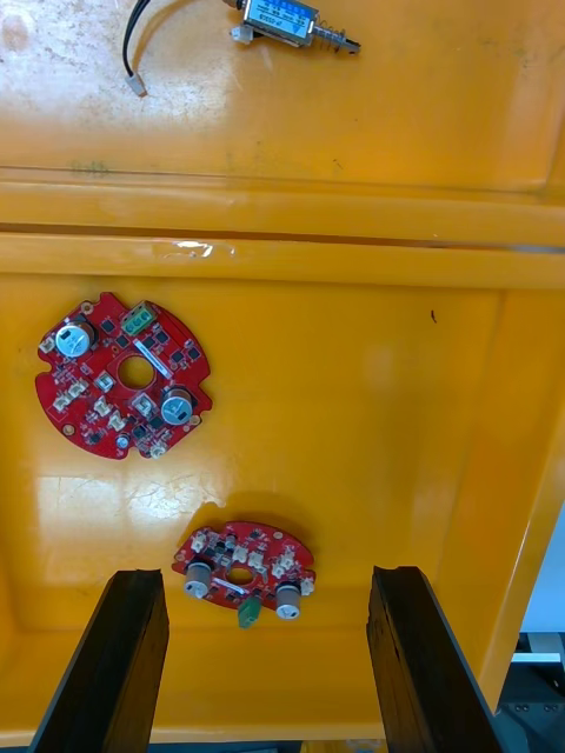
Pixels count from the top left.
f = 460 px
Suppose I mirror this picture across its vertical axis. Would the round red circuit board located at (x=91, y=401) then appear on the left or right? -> Right
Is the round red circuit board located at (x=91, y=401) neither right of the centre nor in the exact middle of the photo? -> Yes
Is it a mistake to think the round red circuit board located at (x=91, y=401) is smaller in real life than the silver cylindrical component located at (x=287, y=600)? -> Yes
